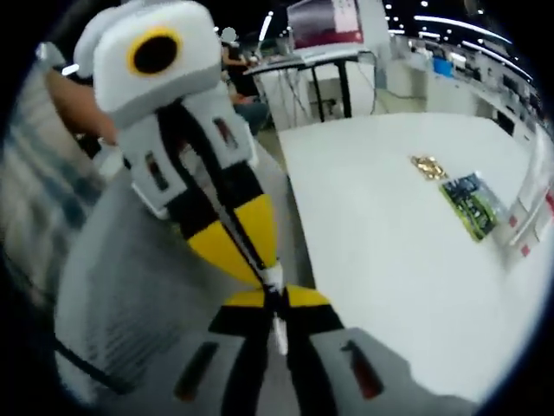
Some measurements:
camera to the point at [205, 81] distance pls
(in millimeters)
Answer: 86 mm
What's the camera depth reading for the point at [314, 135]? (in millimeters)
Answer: 382 mm
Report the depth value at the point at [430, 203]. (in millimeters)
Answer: 194 mm
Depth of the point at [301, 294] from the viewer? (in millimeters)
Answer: 101 mm
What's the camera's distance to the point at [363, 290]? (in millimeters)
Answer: 156 mm
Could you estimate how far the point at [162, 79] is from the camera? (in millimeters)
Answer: 63 mm
